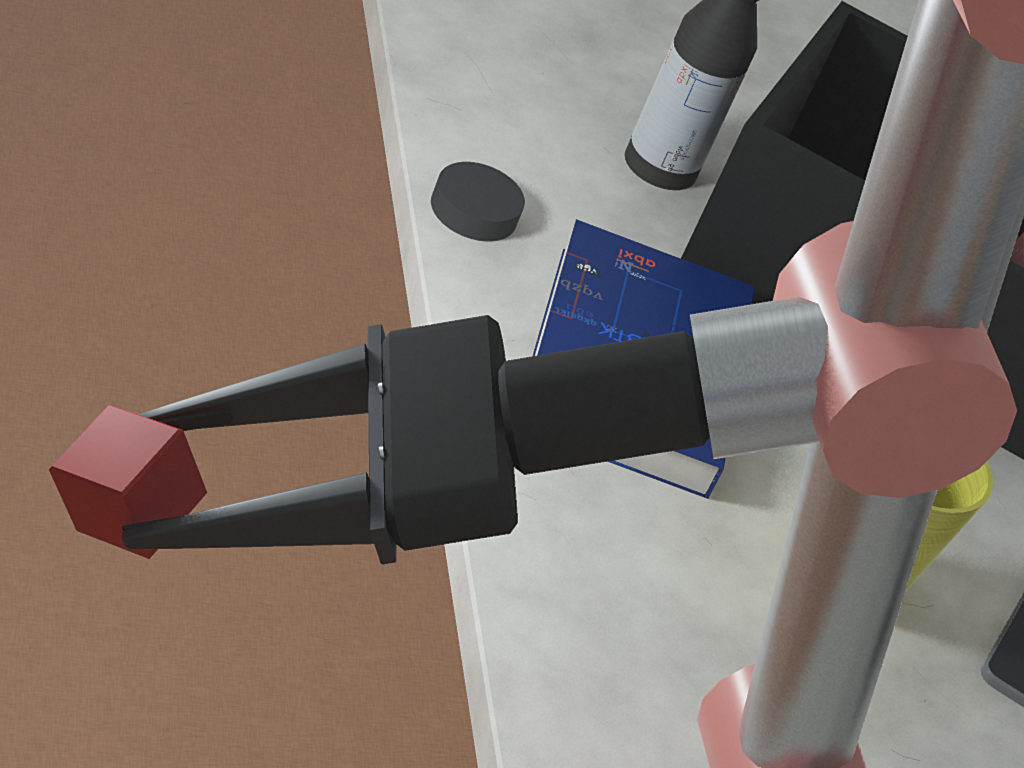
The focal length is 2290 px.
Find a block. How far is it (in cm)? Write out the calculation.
Location: (126, 476)
Opposite edges: (79, 436), (170, 516)
Size in the image = √((170 - 79)² + (516 - 436)²) = 121 px
True size ≈ 4.5 cm
Depth = focal length × true size / size in the image = 2290 × 4.5 / 121 = 85.2 cm
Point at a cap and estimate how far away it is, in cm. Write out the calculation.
Location: (477, 201)
Opposite edges: (436, 185), (519, 218)
Size in the image = √((519 - 436)² + (218 - 185)²) = 89 px
True size ≈ 5.7 cm
Depth = focal length × true size / size in the image = 2290 × 5.7 / 89 = 146.7 cm
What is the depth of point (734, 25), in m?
1.48
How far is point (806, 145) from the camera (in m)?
1.64
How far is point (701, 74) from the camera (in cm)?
150.1
